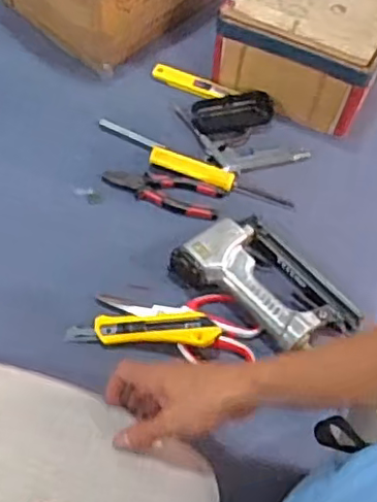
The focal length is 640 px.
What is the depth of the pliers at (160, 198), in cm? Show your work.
Edges: (102, 175), (217, 211)
True span parallel to the image plane ≈ 15.8 cm
Apparent span = sqrt((217 - 102)^2 + (211 - 175)^2) = 121 px
Depth = focal length * true span / apparent span = 640 * 15.8 / 121 = 83.6 cm
